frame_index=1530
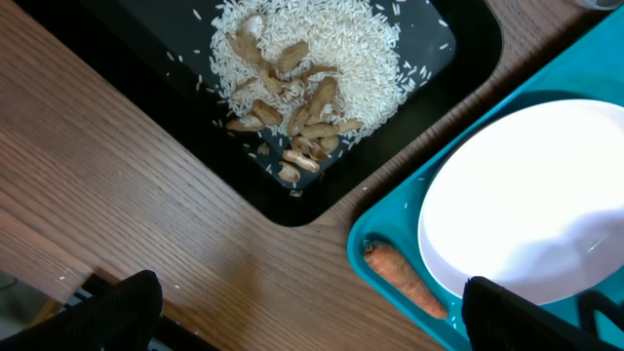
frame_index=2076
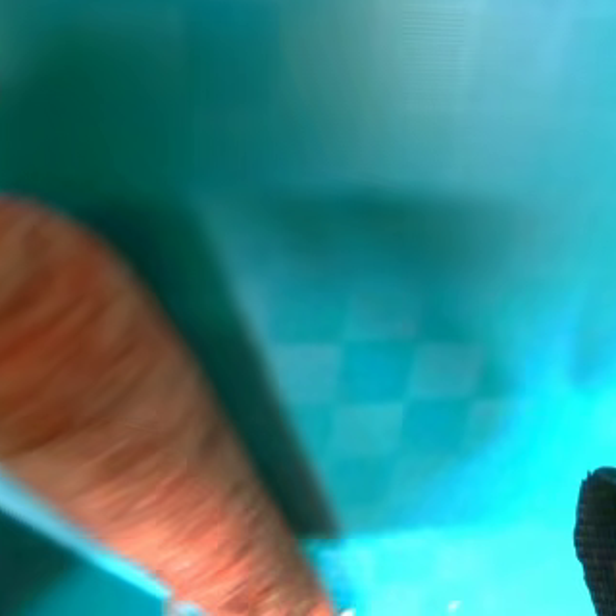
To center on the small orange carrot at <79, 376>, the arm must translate left.
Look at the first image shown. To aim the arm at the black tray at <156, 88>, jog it 10.8 centimeters to the left and 3.1 centimeters up.
